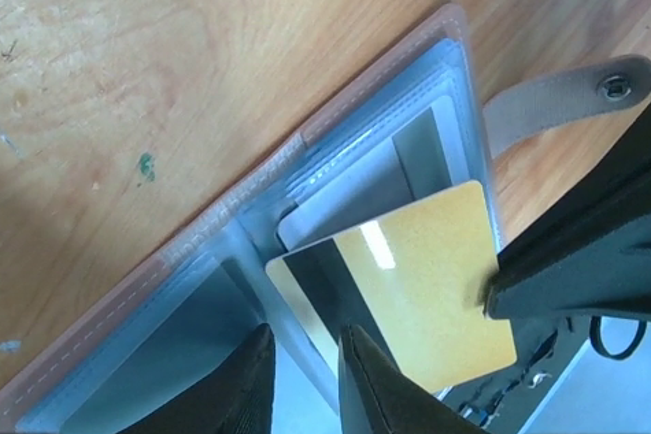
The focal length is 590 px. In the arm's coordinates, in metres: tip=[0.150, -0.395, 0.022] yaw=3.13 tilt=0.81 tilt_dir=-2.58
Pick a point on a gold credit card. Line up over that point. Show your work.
Gold credit card: at (428, 284)
Where the gripper would land: (292, 321)
Offset right in the picture ≈ 0.033 m
Offset up in the picture ≈ 0.007 m
Picture right, in the arm's axes = (cos(yaw), sin(yaw)) = (cos(3.13), sin(3.13)) = (-1.000, 0.012)
Picture up, in the arm's axes = (-sin(yaw), cos(yaw)) = (-0.012, -1.000)
Move = offset right × picture right + offset up × picture up = 0.033 × (-1.000, 0.012) + 0.007 × (-0.012, -1.000) = (-0.033, -0.007) m
New position = tip + move = (0.150, -0.395) + (-0.033, -0.007) = (0.117, -0.402) m
Length of the move = √((-0.033)² + (-0.007)²) = 0.034 m
Lined up already (within 0.02 m)? 0.034 ≥ 0.02, so no
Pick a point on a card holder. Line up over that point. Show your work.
Card holder: at (139, 367)
Where the gripper would land: (292, 321)
Offset right in the picture ≈ -0.039 m
Offset up in the picture ≈ 0.001 m
Picture right, in the arm's axes = (cos(yaw), sin(yaw)) = (cos(3.13), sin(3.13)) = (-1.000, 0.012)
Picture up, in the arm's axes = (-sin(yaw), cos(yaw)) = (-0.012, -1.000)
Move = offset right × picture right + offset up × picture up = -0.039 × (-1.000, 0.012) + 0.001 × (-0.012, -1.000) = (0.039, -0.001) m
New position = tip + move = (0.150, -0.395) + (0.039, -0.001) = (0.189, -0.396) m
Length of the move = √(0.039² + (-0.001)²) = 0.039 m
Lined up already (within 0.02 m)? 0.039 ≥ 0.02, so no
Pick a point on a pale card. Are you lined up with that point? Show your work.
Pale card: at (330, 204)
Where the gripper would land: (292, 321)
Offset right in the picture ≈ 0.013 m
Offset up in the picture ≈ 0.029 m
Picture right, in the arm's axes = (cos(yaw), sin(yaw)) = (cos(3.13), sin(3.13)) = (-1.000, 0.012)
Picture up, in the arm's axes = (-sin(yaw), cos(yaw)) = (-0.012, -1.000)
Move = offset right × picture right + offset up × picture up = 0.013 × (-1.000, 0.012) + 0.029 × (-0.012, -1.000) = (-0.013, -0.029) m
New position = tip + move = (0.150, -0.395) + (-0.013, -0.029) = (0.137, -0.424) m
Length of the move = √((-0.013)² + (-0.029)²) = 0.032 m
Lined up (within 0.02 m)? 0.032 ≥ 0.02, so no
